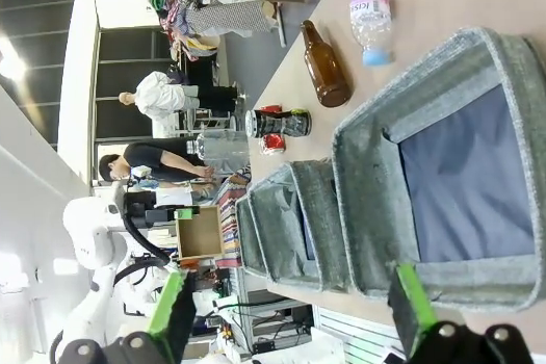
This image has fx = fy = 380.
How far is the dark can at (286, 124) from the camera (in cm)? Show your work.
True size ≈ 13.5 cm
Edge pixels: (245, 124), (311, 124)
Size in pixels = 311 - 245 = 66 px
Distance = focal length · true size / size in pixels = 380 · 13.5 / 66 = 77.7 cm
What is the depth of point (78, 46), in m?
4.770
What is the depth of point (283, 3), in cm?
303.3
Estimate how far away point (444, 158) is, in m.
0.402
